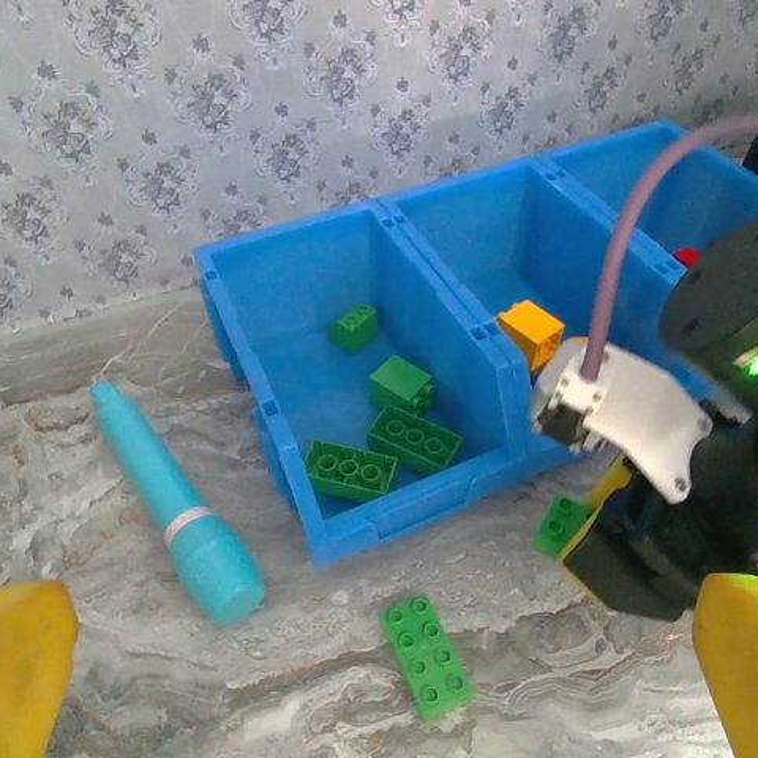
If you crop this photo a little at a time from the top edge, which of the teal tube or the green brick at (436, 678) gets cut off first?
the teal tube
If this camera image were flipped horizontally once, which side of the green brick at (436, 678) would the teal tube be on: right or left?
right
If I want to set a napkin beside the green brick at (436, 678) on the side facing the teal tube, which side of the green brick at (436, 678) is that in the image, right or left?
left
